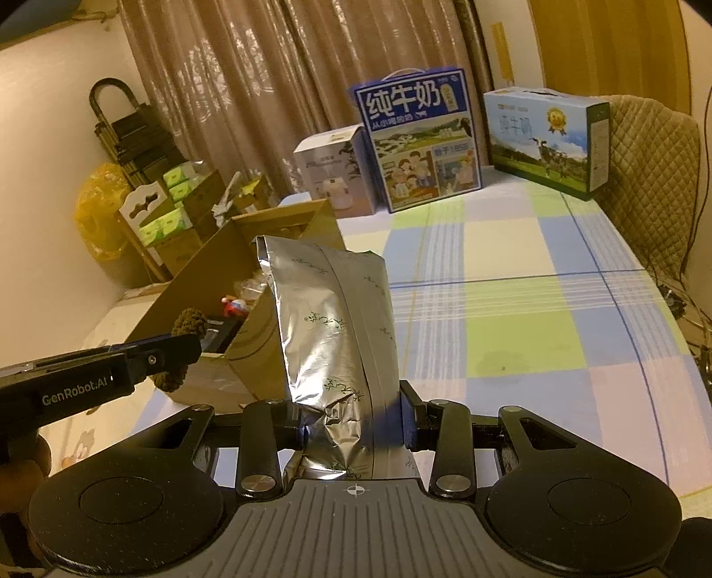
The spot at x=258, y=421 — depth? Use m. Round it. about 0.08 m
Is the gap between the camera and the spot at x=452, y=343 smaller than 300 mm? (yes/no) no
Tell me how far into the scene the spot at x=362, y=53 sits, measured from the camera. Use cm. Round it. about 125 cm
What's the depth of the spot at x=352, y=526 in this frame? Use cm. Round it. about 5 cm
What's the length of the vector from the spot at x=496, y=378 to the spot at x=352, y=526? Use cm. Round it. about 34 cm
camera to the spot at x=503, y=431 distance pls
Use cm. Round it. about 8 cm
